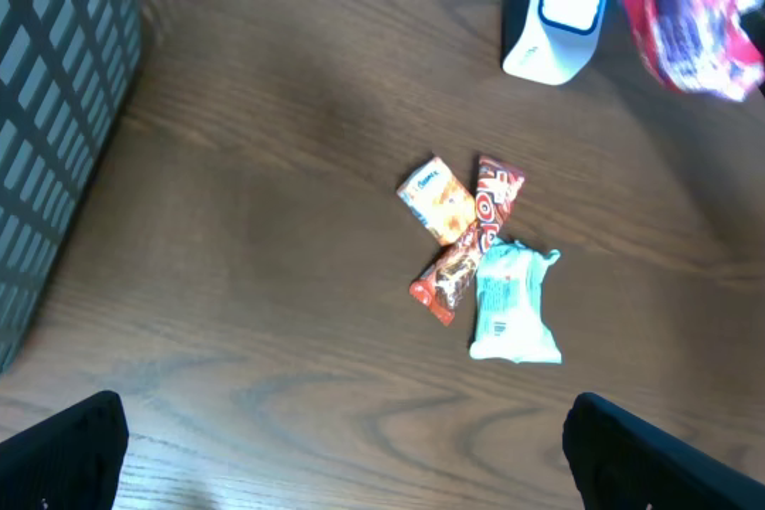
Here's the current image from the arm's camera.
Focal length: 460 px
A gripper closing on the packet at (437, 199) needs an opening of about 0.05 m.
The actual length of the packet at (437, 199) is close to 0.08 m.
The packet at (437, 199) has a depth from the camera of 0.46 m.
